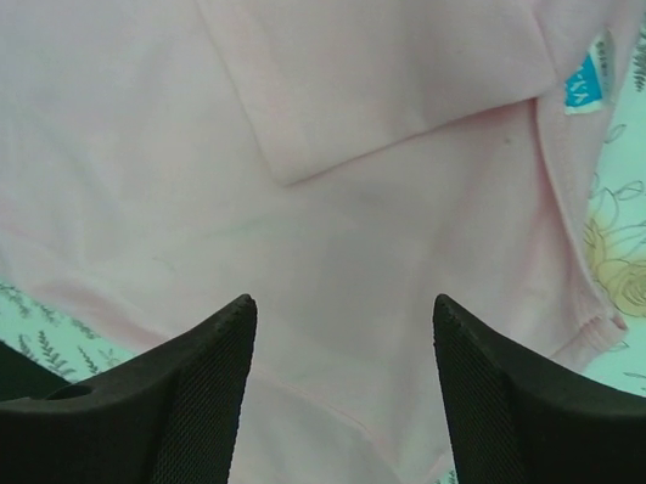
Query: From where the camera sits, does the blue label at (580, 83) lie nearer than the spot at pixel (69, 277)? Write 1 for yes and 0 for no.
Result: 1
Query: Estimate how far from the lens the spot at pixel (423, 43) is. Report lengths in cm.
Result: 18.8
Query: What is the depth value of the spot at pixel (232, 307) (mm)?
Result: 133
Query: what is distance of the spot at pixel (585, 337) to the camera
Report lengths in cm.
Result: 20.9
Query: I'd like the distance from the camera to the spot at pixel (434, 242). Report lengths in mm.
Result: 216
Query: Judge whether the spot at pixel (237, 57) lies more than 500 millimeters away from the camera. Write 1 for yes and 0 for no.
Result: 0
